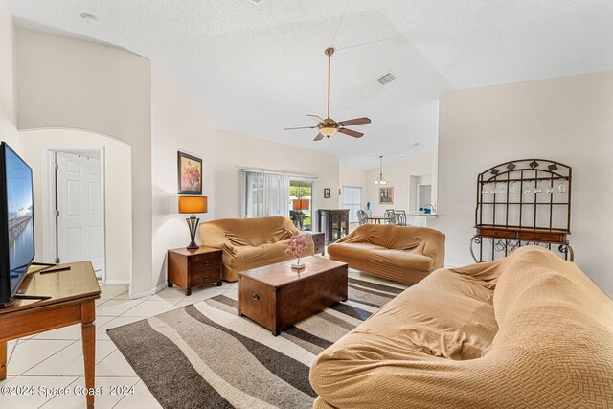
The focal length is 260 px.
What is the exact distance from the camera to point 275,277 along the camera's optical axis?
8.71ft

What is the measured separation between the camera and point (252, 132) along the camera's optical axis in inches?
220

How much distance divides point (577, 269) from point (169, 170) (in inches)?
175

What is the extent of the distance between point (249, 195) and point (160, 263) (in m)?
2.46

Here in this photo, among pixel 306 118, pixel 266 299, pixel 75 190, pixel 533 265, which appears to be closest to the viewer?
pixel 533 265

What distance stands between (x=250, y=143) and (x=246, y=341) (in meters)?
4.37

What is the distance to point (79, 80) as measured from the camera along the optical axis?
2.90 metres

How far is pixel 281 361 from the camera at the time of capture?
2.00 metres

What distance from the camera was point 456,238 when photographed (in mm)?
4730

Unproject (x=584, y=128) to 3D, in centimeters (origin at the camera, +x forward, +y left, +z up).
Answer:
(377, -406, 110)

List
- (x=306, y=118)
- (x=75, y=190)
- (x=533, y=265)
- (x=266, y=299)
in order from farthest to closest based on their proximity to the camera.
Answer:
(x=306, y=118)
(x=75, y=190)
(x=266, y=299)
(x=533, y=265)

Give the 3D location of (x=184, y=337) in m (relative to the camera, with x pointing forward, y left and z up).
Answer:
(2.35, 1.11, -1.21)

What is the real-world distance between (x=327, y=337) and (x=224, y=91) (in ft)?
12.0

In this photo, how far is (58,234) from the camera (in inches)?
145

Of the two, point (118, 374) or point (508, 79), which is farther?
point (508, 79)

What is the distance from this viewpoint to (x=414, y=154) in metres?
9.66

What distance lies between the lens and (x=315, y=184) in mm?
7355

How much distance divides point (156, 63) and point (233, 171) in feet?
8.05

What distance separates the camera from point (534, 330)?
954mm

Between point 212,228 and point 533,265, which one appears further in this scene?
point 212,228

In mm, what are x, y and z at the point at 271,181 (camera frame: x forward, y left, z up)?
(6027, 817, 537)

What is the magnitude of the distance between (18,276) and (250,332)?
1.68 metres

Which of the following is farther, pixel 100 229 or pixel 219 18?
pixel 100 229
